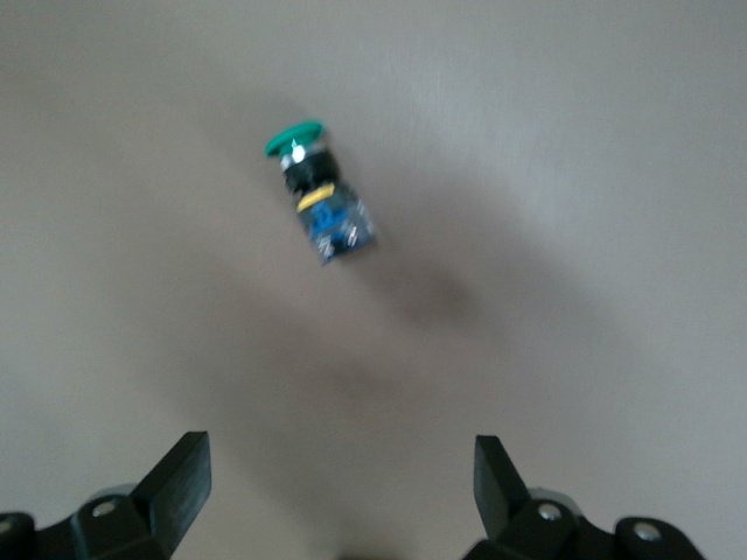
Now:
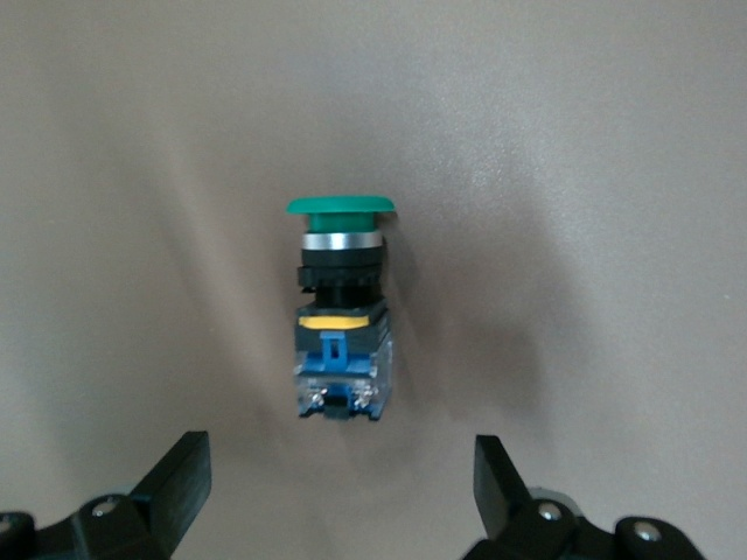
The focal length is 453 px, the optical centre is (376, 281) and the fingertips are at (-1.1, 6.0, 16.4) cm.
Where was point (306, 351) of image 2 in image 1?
[310, 225]
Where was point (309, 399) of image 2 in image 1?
[325, 251]
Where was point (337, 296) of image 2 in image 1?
[312, 185]
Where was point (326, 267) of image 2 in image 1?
[299, 173]
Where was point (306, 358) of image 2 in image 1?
[312, 228]
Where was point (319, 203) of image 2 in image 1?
[280, 138]
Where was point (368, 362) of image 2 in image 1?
[346, 213]
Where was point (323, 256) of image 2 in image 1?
[294, 168]
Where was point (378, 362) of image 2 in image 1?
[353, 216]
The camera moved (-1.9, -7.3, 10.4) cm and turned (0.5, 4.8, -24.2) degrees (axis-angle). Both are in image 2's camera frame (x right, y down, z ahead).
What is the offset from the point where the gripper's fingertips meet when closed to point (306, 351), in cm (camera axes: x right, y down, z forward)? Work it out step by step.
In image 1: (310, 225)
Lens distortion: small
With the camera's turn undone = (310, 225) rotated by (-0.5, -4.8, 24.2) degrees = (300, 198)
Shift in y = 198 − 351 = -153 px
Pixels from centre = 198 − 281 = -83 px
Depth = (focal length × move down − pixels from centre × move ahead) / shift = (453 × (-7.3) − (-83) × 10.4) / (-153) = (-3306.9 − (-863.2)) / (-153) = -2443.7 / (-153) = 16.0 cm
Right of the camera = (x − centre x) × depth / focal length = (306 − 376) × 16.0 / 453 = -2.5 cm
Down from the camera = (y − centre y) × depth / focal length = (351 − 281) × 16.0 / 453 = 2.5 cm
From the fingertips = (right, down, depth) − fingertips = (-2.5, 2.5, 16.0) − (-1.1, 6.0, 16.4) = (-1.4, -3.5, -0.4) cm
Between the fingers? no
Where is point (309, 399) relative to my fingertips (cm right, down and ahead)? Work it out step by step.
In image 1: (325, 251)
Lens distortion: small
With the camera's turn undone = (325, 251) rotated by (-0.5, -4.8, 24.2) degrees = (304, 228)
Shift in y = 228 − 399 = -171 px
Pixels from centre = 228 − 281 = -53 px
Depth = (focal length × move down − pixels from centre × move ahead) / shift = (453 × (-7.3) − (-53) × 10.4) / (-171) = (-3306.9 − (-551.2)) / (-171) = -2755.7 / (-171) = 16.1 cm
Right of the camera = (x − centre x) × depth / focal length = (309 − 376) × 16.1 / 453 = -2.4 cm
Down from the camera = (y − centre y) × depth / focal length = (399 − 281) × 16.1 / 453 = 4.2 cm
From the fingertips = (right, down, depth) − fingertips = (-2.4, 4.2, 16.1) − (-1.1, 6.0, 16.4) = (-1.3, -1.8, -0.3) cm
Between the fingers? no
